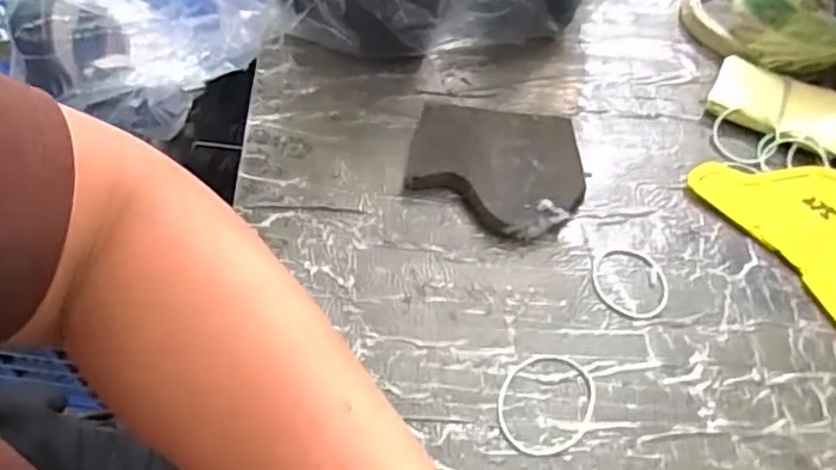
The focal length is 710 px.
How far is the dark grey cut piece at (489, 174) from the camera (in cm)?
45.0
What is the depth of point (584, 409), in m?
0.372
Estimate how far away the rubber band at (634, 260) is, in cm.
42.1
